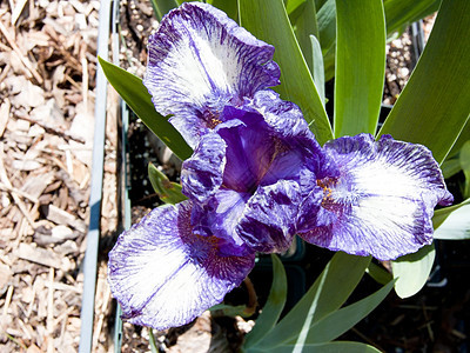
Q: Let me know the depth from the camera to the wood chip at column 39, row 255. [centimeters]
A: 41.7 cm.
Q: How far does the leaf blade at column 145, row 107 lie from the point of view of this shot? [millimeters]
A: 299 mm.
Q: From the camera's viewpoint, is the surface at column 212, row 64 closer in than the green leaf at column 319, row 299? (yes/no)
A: Yes.
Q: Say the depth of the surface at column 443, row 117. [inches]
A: 11.3 in.
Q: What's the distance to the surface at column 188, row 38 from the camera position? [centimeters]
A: 26.1 cm.
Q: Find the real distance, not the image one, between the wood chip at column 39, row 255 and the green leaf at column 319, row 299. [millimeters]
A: 178 mm.
